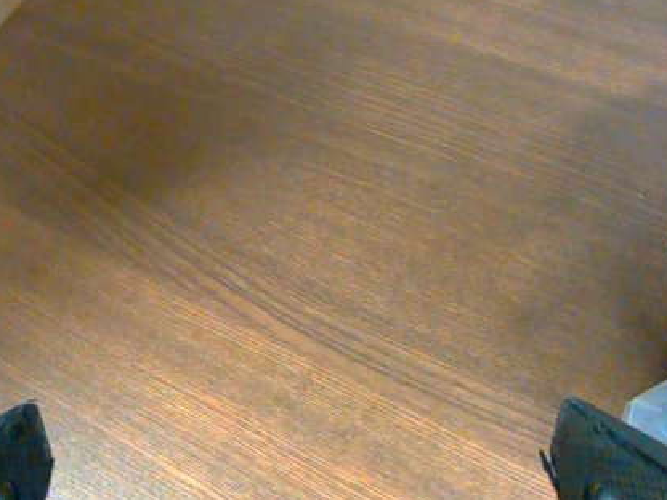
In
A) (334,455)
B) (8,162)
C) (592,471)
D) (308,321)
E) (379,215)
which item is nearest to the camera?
(592,471)

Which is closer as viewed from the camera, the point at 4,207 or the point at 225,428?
the point at 225,428

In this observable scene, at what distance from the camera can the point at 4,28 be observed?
1.542 ft

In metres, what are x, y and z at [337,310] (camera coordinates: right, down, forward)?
(0.002, 0.040, 0.347)

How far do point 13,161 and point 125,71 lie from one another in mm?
120

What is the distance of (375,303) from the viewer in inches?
13.69

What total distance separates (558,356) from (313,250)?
0.170m

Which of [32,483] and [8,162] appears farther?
[8,162]

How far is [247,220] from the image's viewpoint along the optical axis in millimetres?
376

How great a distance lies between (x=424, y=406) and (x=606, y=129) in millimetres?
247

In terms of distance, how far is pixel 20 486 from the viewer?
0.273ft

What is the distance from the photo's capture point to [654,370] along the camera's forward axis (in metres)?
0.323

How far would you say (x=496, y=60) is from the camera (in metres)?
0.424

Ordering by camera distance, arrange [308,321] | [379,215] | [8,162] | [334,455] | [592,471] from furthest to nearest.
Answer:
[8,162], [379,215], [308,321], [334,455], [592,471]

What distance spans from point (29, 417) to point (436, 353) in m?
0.274

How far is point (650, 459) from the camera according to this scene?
7.3cm

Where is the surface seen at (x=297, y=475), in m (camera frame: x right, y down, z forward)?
(-0.022, 0.133, 0.308)

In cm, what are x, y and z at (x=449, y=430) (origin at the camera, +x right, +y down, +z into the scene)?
(6.9, 10.7, 31.4)

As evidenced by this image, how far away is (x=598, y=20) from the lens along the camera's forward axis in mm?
436

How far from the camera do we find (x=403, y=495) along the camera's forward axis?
0.301m

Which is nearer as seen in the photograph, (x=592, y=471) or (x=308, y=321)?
(x=592, y=471)

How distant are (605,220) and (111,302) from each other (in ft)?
1.133

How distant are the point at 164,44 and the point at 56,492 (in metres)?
0.361
